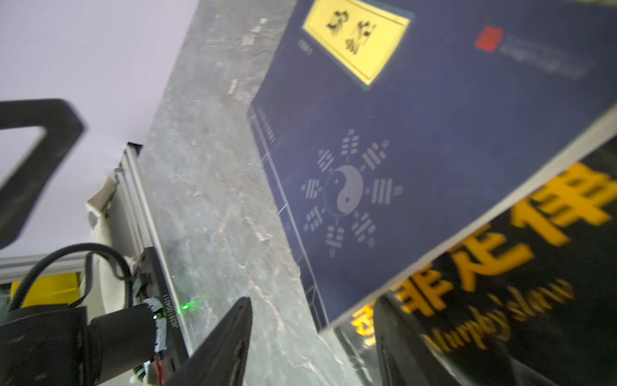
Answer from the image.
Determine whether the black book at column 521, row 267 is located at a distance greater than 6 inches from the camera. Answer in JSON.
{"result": false}
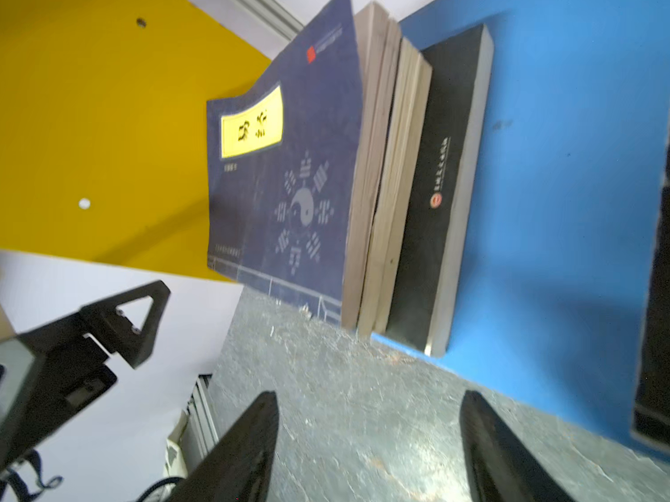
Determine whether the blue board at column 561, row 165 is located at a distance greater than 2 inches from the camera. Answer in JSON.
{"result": true}
